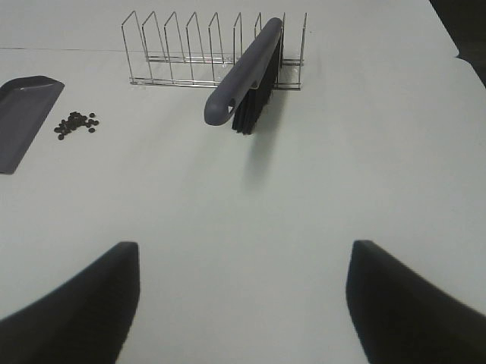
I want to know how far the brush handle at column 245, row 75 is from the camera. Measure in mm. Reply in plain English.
Around 458 mm.
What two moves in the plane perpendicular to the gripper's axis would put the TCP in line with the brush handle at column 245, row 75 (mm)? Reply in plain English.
Slide 11 mm right and 14 mm up.
